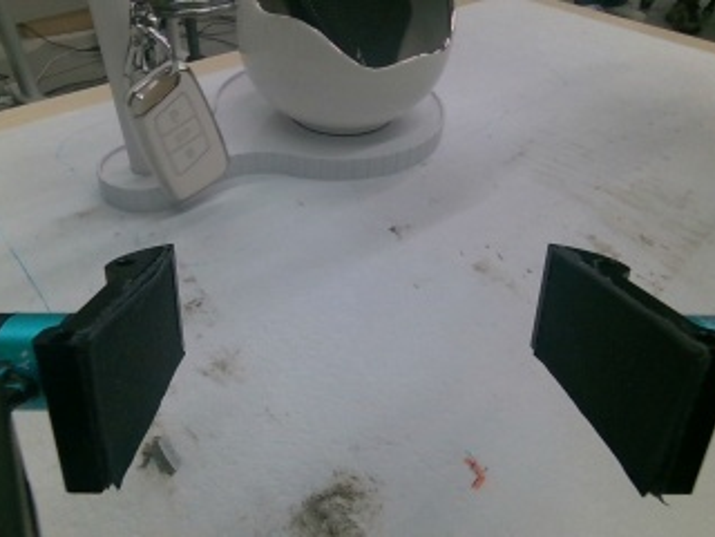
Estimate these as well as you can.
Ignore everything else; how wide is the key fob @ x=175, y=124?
3.9 centimeters.
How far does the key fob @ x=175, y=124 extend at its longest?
6.5 centimeters.
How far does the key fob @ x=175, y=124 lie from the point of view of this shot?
24.7 centimeters.
